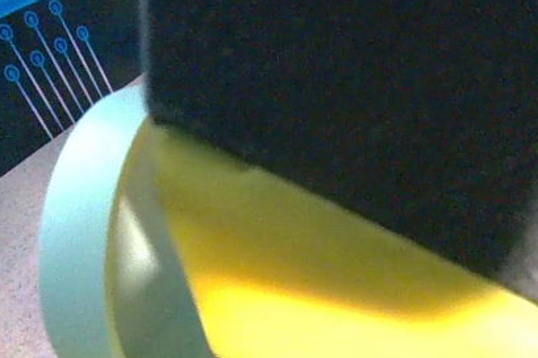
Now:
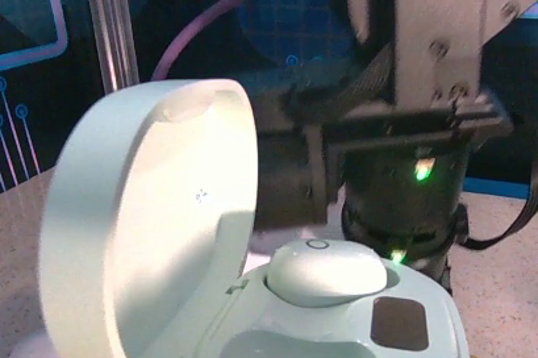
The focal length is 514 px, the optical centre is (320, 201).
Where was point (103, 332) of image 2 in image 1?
on the gripper
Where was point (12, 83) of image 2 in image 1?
[67, 5]
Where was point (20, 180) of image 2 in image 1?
[95, 101]
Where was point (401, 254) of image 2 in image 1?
hidden
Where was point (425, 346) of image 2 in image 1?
moved
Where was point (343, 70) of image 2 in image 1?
moved
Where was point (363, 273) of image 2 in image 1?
moved
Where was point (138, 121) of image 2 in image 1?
moved
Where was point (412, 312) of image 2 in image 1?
moved
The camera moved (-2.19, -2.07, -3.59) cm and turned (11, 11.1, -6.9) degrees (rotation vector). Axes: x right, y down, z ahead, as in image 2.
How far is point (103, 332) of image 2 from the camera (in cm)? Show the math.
In image 1: it moves with the camera, so can't triangulate
Depth by eye ~ 6.0 cm
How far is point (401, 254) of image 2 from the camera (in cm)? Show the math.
In image 1: hidden, so can't triangulate
Depth by eye ~ 24.8 cm
